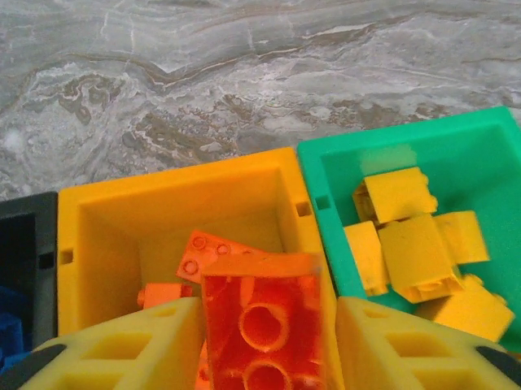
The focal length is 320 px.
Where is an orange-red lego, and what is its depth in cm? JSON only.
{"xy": [261, 298], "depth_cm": 9.0}
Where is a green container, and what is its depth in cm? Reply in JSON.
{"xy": [467, 153], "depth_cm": 18.5}
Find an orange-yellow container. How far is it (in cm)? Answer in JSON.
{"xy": [125, 229], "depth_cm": 18.8}
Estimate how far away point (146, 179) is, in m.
0.158
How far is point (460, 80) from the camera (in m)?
0.274
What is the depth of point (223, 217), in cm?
20.9
